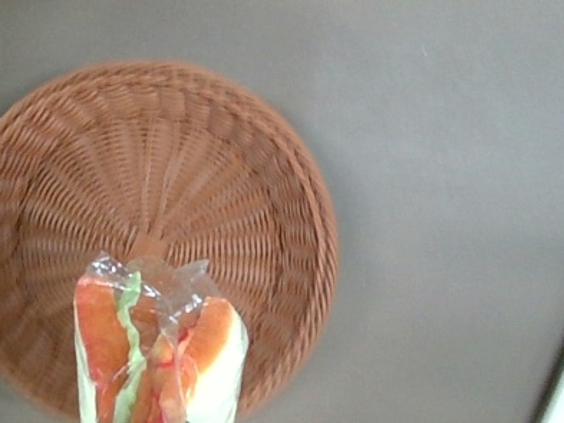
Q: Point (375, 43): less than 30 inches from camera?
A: Yes
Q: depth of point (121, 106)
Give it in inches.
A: 15.8 inches
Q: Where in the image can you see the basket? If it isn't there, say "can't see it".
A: (142, 182)
